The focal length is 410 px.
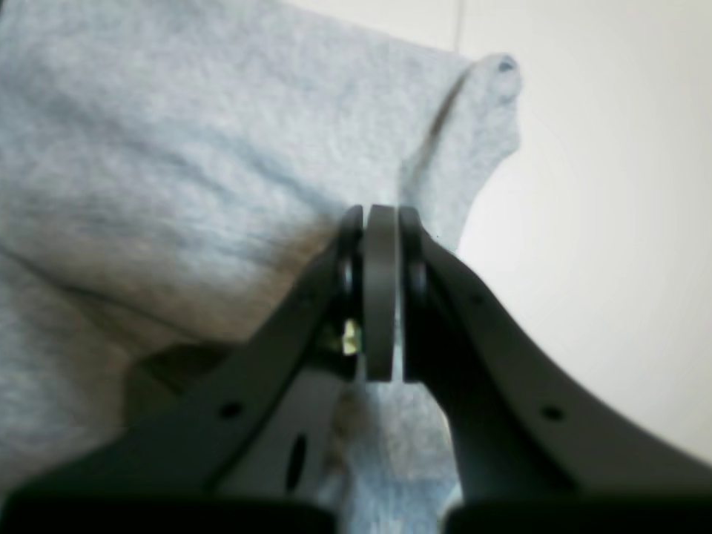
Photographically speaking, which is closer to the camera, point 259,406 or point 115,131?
point 259,406

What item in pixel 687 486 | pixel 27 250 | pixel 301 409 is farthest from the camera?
pixel 27 250

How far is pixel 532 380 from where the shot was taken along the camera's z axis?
0.199 feet

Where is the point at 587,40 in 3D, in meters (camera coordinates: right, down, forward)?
(0.115, -0.113, 0.192)

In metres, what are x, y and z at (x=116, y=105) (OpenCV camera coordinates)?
(-0.079, -0.054, 0.141)

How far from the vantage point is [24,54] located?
13.4 centimetres

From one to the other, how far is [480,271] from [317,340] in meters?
0.12

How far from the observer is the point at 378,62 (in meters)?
0.17

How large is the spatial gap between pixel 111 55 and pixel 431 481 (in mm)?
195

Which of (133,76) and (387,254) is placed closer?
(387,254)

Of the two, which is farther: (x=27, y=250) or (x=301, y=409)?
(x=27, y=250)

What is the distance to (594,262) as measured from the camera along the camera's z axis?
193mm

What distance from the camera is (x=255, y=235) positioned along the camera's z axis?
0.15 metres

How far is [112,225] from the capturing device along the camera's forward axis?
14.2cm

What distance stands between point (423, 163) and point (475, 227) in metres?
0.04

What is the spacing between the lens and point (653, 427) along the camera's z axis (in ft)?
0.67

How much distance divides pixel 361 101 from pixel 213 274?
0.288 ft

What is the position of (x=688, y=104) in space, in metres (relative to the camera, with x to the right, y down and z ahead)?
(0.184, -0.090, 0.209)

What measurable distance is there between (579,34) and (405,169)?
0.391ft

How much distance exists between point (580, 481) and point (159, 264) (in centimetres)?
13.9

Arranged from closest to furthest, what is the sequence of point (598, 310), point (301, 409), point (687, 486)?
point (687, 486) → point (301, 409) → point (598, 310)

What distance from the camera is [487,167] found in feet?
0.58

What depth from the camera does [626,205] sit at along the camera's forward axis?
0.20m
